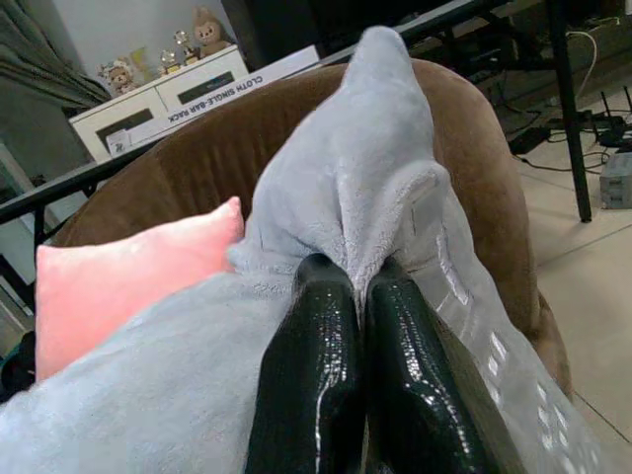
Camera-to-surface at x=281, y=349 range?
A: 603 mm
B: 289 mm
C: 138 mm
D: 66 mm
D
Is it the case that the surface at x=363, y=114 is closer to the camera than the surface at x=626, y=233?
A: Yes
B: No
A
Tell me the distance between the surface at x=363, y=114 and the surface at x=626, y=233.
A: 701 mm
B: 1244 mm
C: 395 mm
B
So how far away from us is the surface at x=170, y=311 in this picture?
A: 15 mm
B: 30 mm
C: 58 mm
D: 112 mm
D
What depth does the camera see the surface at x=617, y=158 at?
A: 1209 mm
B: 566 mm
A
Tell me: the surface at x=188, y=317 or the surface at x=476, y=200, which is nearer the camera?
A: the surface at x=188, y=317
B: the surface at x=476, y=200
A
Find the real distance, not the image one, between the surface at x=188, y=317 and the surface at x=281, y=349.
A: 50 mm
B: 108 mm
A
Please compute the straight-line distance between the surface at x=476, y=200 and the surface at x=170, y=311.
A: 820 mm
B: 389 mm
B
